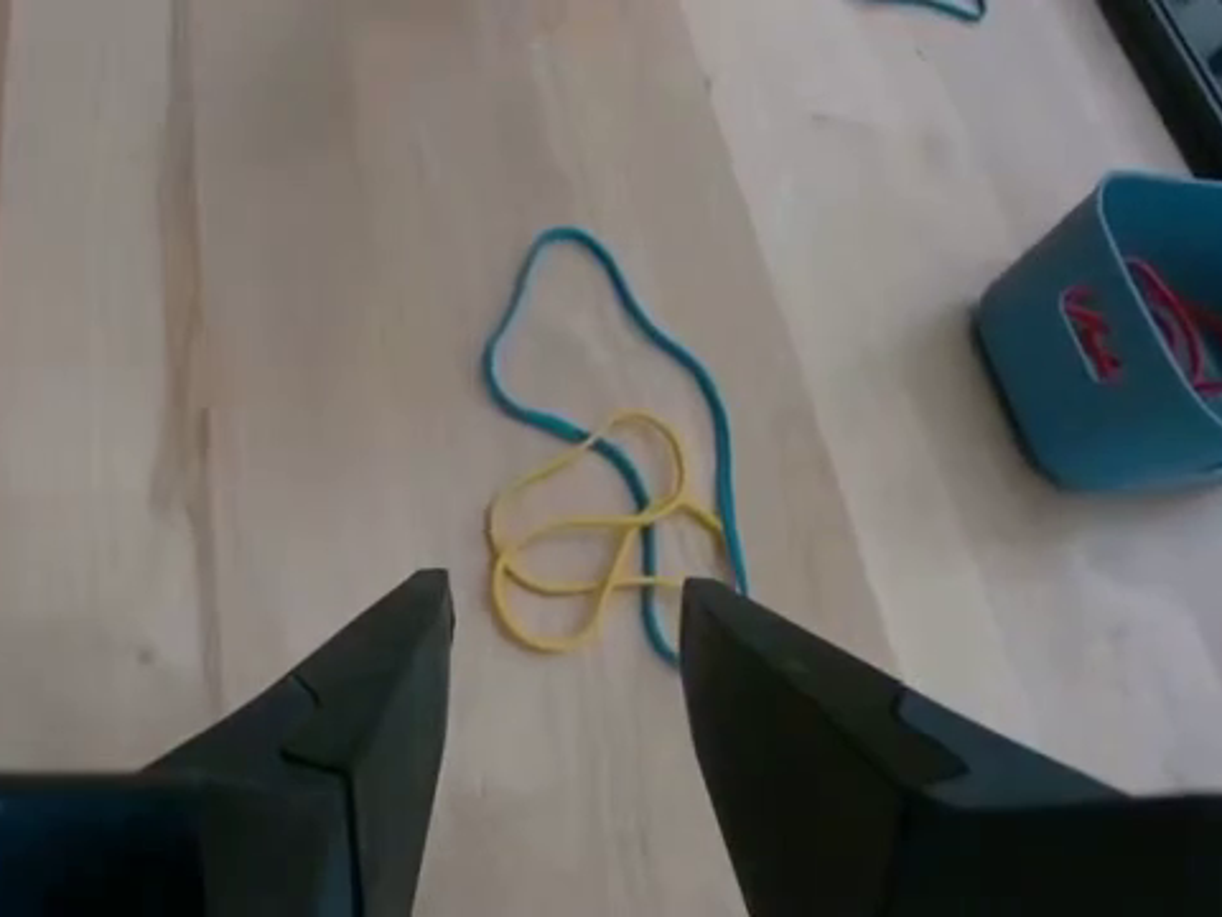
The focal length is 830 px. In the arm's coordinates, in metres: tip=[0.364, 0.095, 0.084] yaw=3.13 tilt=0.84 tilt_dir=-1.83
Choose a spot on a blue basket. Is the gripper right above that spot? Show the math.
Blue basket: pixel (1121, 431)
Going straight down, the gripper lands at: (434, 713)
Error right in the picture ≈ 0.216 m
Error up in the picture ≈ 0.094 m
Picture right, in the arm's axes = (cos(yaw), sin(yaw)) = (cos(3.13), sin(3.13)) = (-1.000, 0.012)
Picture up, in the arm's axes = (-sin(yaw), cos(yaw)) = (-0.012, -1.000)
Move = error right * picture right + error up * picture up = 0.216 * (-1.000, 0.012) + 0.094 * (-0.012, -1.000) = (-0.217, -0.091) m
Target = tip + move = (0.364, 0.095) + (-0.217, -0.091) = (0.147, 0.004) m
Distance to move = sqrt((-0.217)^2 + (-0.091)^2) = 0.235 m
Lined up (within 0.02 m)? 0.235 >= 0.02, so no
